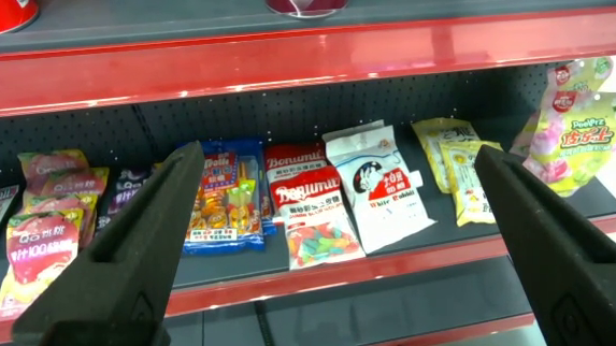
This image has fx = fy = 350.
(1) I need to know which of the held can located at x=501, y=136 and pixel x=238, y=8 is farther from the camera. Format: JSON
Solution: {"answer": null}
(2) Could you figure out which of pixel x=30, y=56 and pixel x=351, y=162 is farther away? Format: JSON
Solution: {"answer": "pixel x=351, y=162"}
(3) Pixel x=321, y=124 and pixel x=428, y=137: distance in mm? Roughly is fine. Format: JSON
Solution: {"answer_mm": 229}
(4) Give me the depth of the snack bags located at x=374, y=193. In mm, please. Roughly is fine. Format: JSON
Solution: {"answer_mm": 618}
